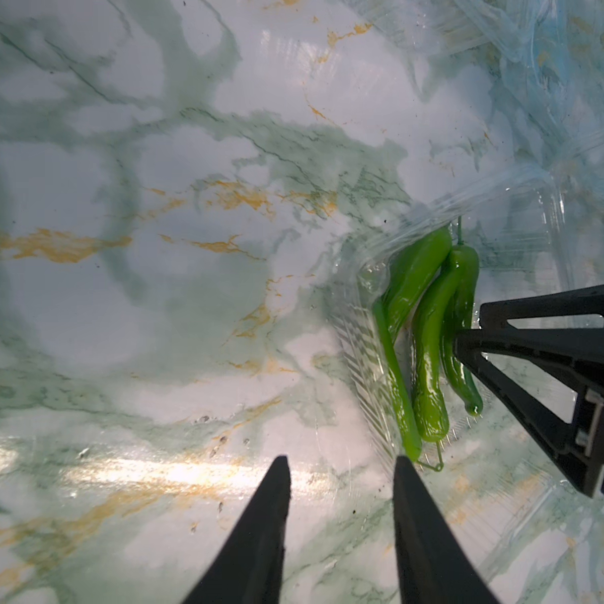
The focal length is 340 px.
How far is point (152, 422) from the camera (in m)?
0.143
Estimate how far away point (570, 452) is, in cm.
14.6
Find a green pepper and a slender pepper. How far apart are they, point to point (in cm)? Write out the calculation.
Green pepper: pixel (394, 376), depth ≈ 17.4 cm
Slender pepper: pixel (427, 319), depth ≈ 18.3 cm
Gap in the image plane ≈ 3.3 cm
Depth gap = 18.3 - 17.4 = 0.9 cm
Straight-line distance = √(gap in the image plane² + depth gap²) = √(3.3² + 0.9²) = 3.4 cm
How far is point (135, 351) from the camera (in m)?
0.138
